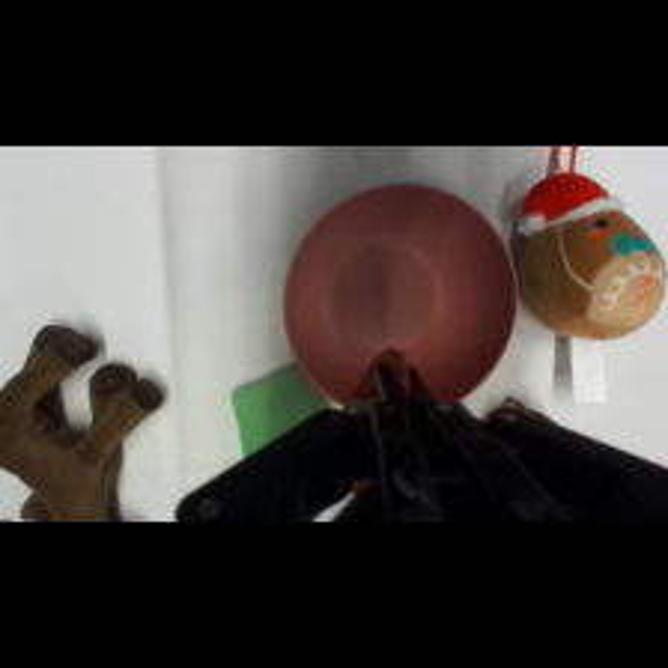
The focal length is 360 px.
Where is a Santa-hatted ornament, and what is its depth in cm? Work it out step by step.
Position in the image: (588, 269)
Edges: (526, 201), (637, 325)
Size in the image = √((637 − 526)² + (325 − 201)²) = 166 px
Real size ≈ 12.1 cm
Distance from the camera = focal length × real size ÷ size in the image = 360 × 12.1 ÷ 166 = 26.2 cm
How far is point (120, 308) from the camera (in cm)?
31.7
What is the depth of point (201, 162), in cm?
30.1
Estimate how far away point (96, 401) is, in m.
0.305
